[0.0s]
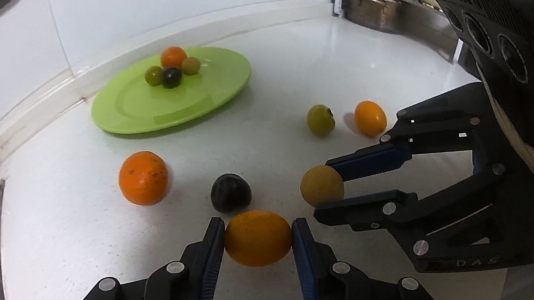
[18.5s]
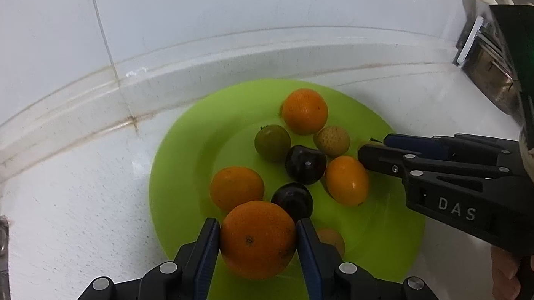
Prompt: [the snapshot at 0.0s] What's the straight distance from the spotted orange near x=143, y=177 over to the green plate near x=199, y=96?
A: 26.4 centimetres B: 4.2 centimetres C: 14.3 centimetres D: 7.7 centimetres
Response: C

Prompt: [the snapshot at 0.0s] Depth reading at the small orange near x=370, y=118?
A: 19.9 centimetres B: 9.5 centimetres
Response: A

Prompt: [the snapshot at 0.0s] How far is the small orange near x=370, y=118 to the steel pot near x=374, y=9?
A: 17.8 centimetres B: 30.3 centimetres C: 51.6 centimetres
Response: C

